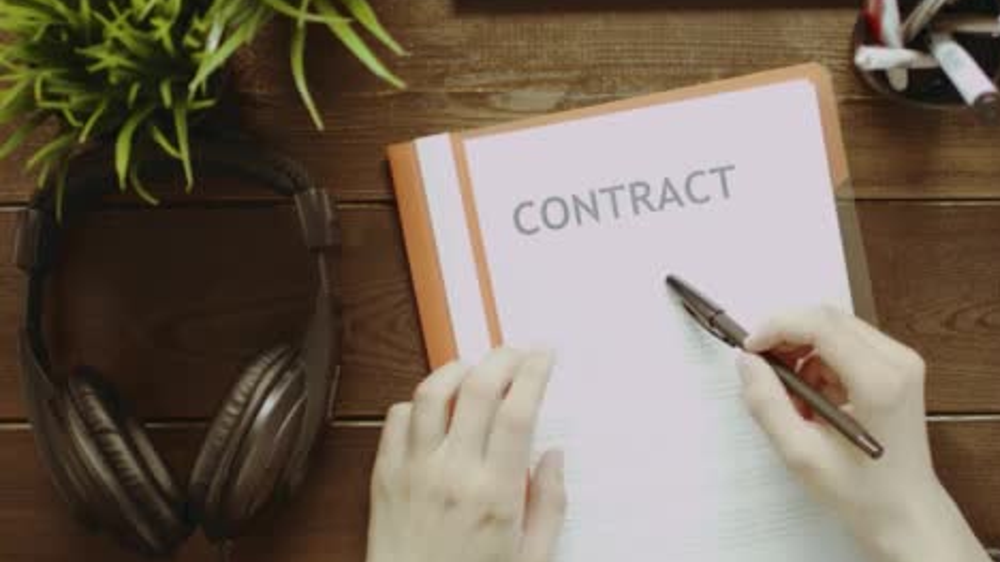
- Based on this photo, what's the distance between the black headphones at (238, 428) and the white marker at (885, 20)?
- I get 38.4 centimeters.
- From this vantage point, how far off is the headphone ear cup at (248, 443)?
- It's roughly 80.2 centimeters from the lens.
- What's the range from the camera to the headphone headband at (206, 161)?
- 82.3 centimeters, roughly.
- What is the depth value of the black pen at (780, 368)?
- 82.1 centimeters from the camera.
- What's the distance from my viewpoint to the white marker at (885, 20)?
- Its depth is about 82.6 centimeters.
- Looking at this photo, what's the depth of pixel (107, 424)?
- I'd say 81.3 centimeters.
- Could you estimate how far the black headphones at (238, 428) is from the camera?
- Its depth is about 80.4 centimeters.
